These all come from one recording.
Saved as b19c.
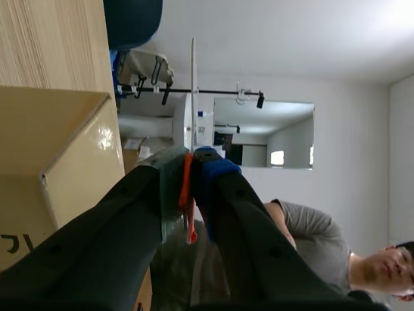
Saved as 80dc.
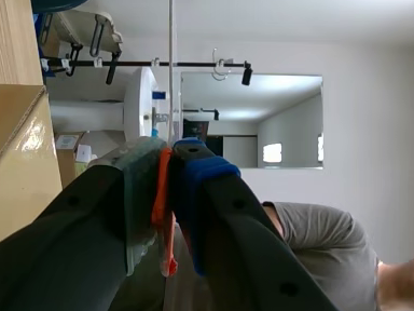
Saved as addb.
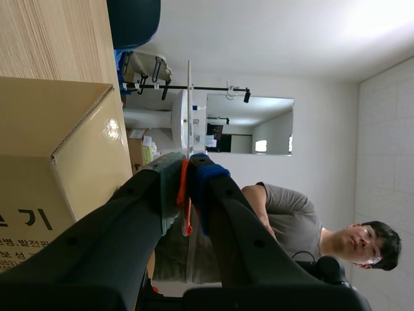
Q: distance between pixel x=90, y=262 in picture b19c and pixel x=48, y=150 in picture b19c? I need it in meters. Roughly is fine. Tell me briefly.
Approximately 0.1m.
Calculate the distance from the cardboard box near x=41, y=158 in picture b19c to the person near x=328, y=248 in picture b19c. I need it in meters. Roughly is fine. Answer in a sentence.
It comes to 1.0m.
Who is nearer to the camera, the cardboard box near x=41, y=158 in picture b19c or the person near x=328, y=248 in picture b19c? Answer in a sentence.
It's the cardboard box.
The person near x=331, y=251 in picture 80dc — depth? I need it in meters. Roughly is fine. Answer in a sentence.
The camera is 1.0m from the person near x=331, y=251 in picture 80dc.
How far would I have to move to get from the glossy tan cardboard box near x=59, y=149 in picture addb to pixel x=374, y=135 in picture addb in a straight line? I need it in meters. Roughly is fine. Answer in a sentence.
I get 2.6m.
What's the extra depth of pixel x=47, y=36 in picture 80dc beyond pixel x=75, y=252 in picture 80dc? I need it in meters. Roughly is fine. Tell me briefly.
Roughly 1.9m.
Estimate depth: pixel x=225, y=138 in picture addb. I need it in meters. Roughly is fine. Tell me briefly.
Close to 2.9m.
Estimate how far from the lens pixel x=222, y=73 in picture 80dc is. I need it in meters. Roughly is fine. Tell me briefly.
2.3m from the camera.
